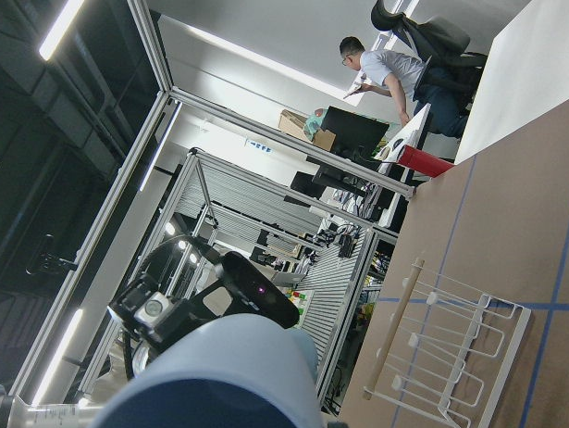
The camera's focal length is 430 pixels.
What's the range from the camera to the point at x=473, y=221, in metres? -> 0.976 m
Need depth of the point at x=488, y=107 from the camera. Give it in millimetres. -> 1404 mm
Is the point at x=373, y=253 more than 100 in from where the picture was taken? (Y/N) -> N
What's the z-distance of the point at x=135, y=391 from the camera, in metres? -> 0.117 m
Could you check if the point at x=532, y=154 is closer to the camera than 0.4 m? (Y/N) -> N
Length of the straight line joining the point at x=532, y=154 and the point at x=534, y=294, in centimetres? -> 31.2 cm
